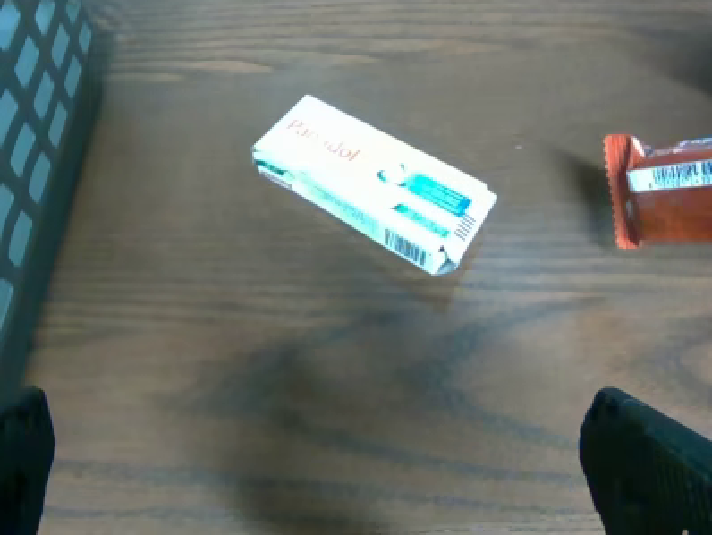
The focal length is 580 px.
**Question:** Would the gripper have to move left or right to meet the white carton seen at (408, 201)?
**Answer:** right

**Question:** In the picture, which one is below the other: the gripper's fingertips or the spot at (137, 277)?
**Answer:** the gripper's fingertips

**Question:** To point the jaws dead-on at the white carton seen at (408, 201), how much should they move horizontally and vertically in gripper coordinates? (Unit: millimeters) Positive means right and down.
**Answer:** [47, 54]

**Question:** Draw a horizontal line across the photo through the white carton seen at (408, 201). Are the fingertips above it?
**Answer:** no

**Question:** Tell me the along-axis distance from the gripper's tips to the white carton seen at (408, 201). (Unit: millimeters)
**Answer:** 203

